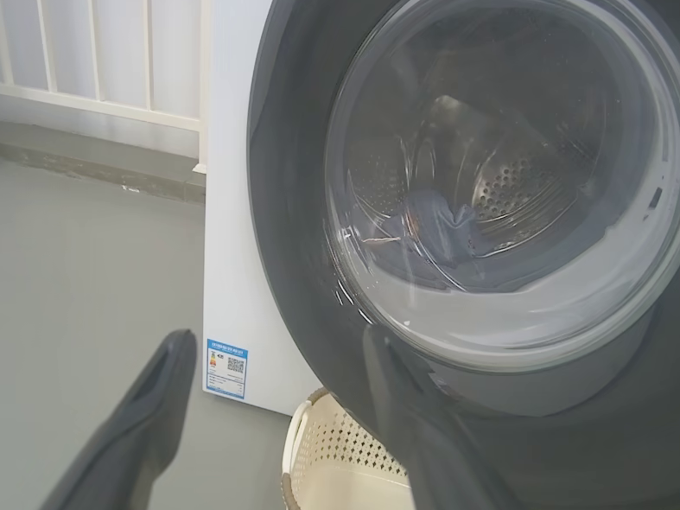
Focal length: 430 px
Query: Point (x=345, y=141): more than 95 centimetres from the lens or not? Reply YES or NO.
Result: NO
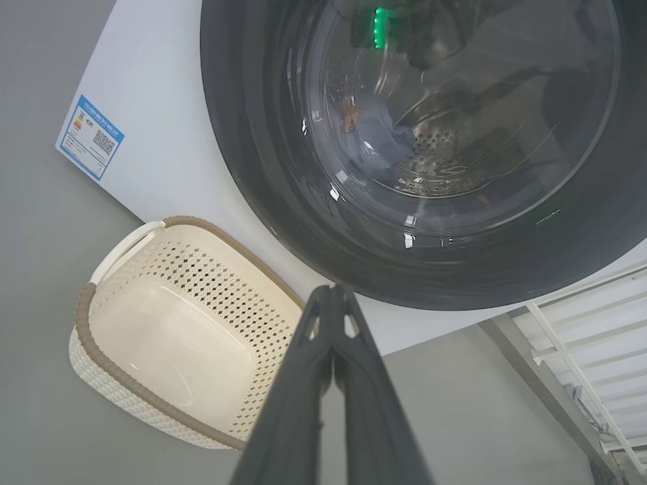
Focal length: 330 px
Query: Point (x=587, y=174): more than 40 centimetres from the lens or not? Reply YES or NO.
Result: NO
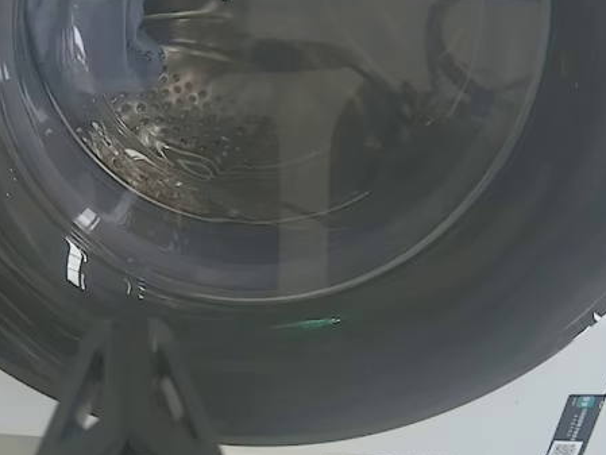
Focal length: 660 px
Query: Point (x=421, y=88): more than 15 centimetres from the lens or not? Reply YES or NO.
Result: YES
